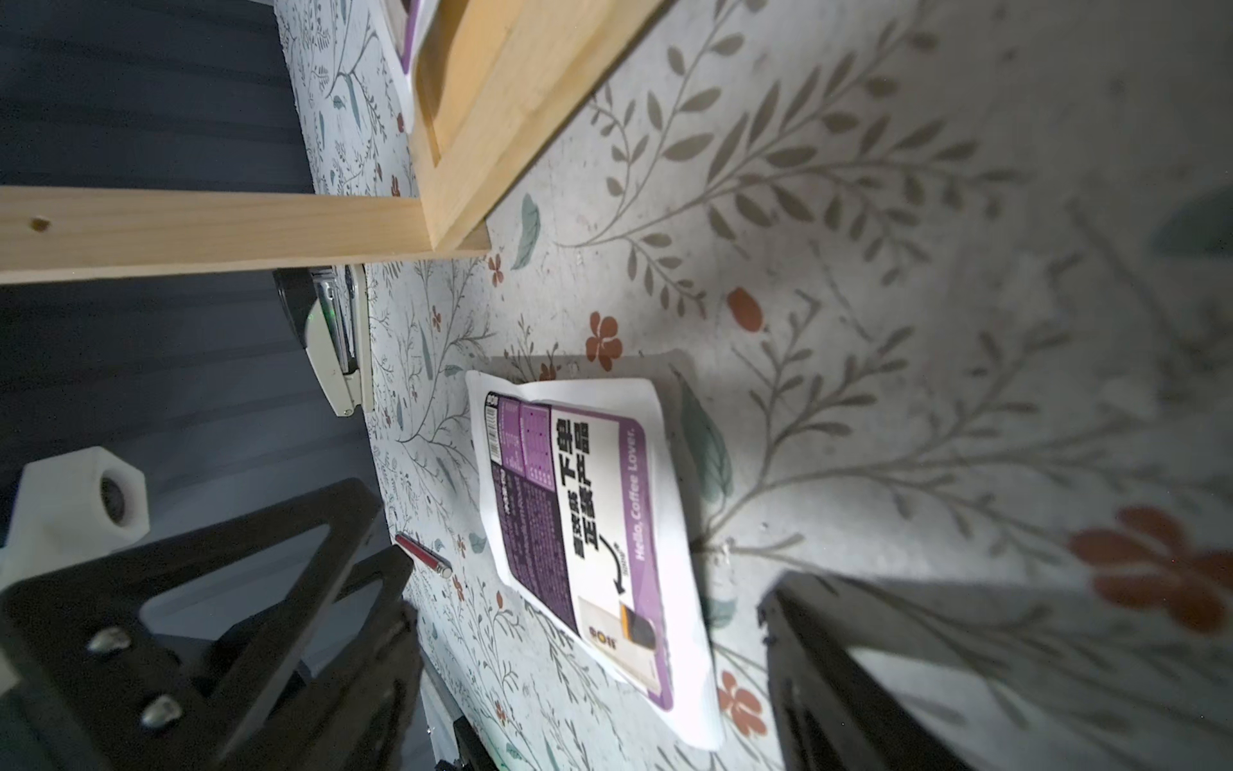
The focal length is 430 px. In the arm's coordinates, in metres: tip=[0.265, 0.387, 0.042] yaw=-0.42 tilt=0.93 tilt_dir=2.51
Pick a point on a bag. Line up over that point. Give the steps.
Bag: pixel (586, 526)
Where the gripper would land: (683, 571)
Error right in the picture ≈ -0.037 m
Error up in the picture ≈ -0.006 m (measured parallel to the ground, though from here the point appears above the landing spot)
Picture right, in the arm's axes = (cos(yaw), sin(yaw)) = (cos(-0.42), sin(-0.42)) = (0.913, -0.408)
Picture up, in the arm's axes = (-sin(yaw), cos(yaw)) = (0.408, 0.913)
Move = error right × picture right + error up × picture up = -0.037 × (0.913, -0.408) + (-0.006) × (0.408, 0.913) = (-0.036, 0.010) m
New position = tip + move = (0.265, 0.387) + (-0.036, 0.010) = (0.229, 0.397) m
Distance to move = √((-0.036)² + 0.010²) = 0.037 m
Lined up before the move (within 0.02 m)? 0.037 ≥ 0.02, so no
